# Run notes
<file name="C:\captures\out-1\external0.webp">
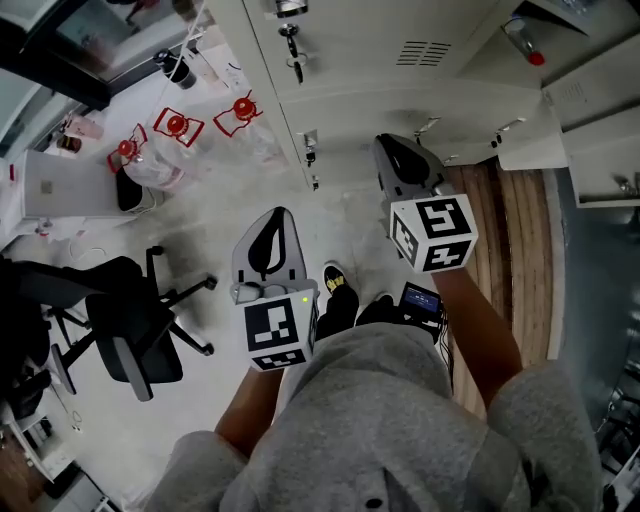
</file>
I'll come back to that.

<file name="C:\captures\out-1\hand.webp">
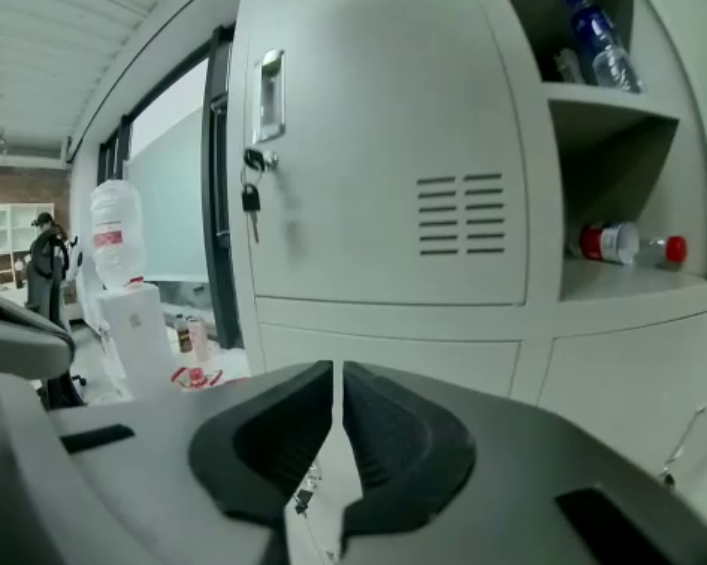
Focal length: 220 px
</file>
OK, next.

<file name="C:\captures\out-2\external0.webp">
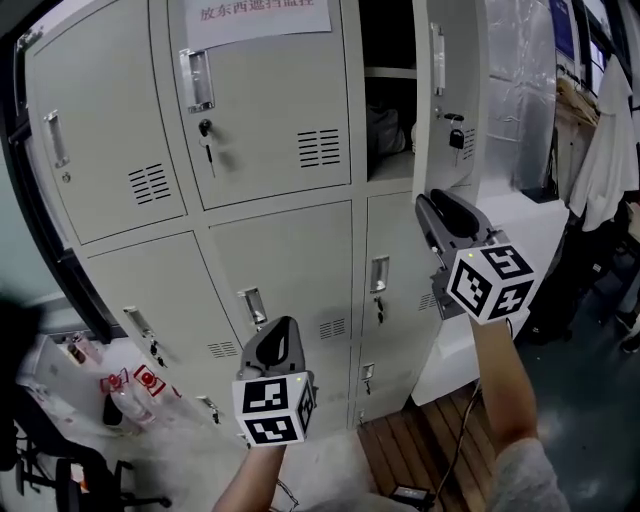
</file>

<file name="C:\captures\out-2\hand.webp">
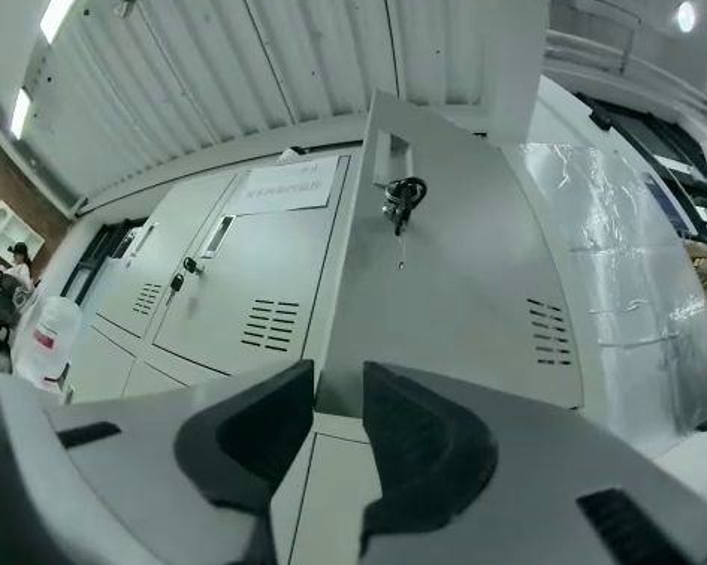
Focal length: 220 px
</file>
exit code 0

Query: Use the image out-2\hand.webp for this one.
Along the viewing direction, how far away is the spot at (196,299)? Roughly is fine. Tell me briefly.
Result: The depth is 31 cm.
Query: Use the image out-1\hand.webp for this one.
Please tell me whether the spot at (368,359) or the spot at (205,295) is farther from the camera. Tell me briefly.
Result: The spot at (205,295), by depth.
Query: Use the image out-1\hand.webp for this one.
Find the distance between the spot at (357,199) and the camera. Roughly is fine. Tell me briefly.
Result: Close to 18 cm.
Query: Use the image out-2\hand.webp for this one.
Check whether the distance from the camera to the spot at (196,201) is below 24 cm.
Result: No.
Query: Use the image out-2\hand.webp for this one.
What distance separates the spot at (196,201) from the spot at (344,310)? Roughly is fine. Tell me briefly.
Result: The distance is about 54 cm.
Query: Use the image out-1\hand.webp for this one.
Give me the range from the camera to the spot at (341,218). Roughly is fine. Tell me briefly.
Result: Around 19 cm.
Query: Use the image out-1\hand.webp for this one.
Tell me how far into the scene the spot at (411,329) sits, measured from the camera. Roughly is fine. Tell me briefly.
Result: That's 19 cm.
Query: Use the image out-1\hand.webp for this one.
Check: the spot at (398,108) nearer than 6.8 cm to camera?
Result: No.
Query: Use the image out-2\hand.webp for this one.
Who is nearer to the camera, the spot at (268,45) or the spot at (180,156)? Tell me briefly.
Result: That's the spot at (268,45).
